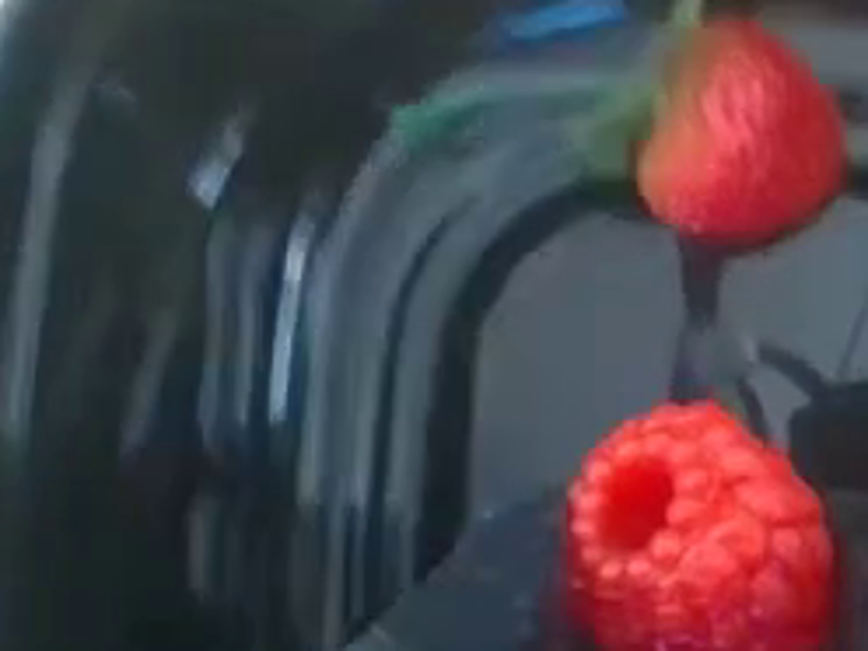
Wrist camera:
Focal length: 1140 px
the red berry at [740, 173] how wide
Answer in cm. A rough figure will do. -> 2 cm.
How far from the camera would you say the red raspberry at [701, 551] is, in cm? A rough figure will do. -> 9 cm.
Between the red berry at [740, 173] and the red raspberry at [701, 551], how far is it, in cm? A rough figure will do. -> 5 cm.
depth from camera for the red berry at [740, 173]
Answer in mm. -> 128 mm.
